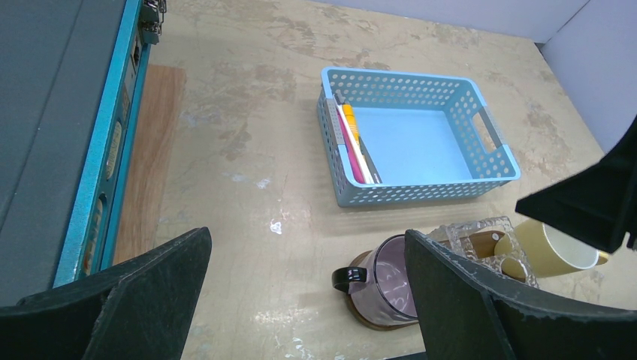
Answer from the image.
(1) Want to know: the lilac mug located at 372,280 or the yellow mug located at 553,260, nearer the gripper tips?
Solution: The lilac mug.
